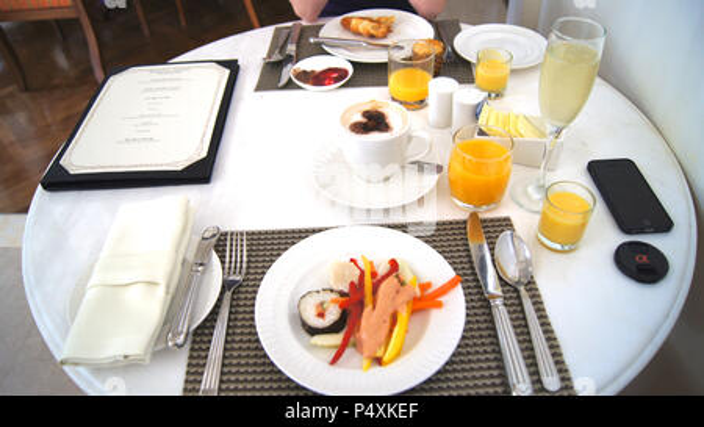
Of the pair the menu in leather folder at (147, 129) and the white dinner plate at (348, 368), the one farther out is the menu in leather folder.
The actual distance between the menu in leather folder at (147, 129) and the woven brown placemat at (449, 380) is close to 24.3 inches.
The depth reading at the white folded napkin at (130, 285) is 26.3 inches.
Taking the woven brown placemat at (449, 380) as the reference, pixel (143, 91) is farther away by 17.0 inches.
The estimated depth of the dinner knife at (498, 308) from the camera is 25.6 inches.
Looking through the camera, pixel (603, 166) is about 31.8 inches away.
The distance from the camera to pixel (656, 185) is 31.0 inches.
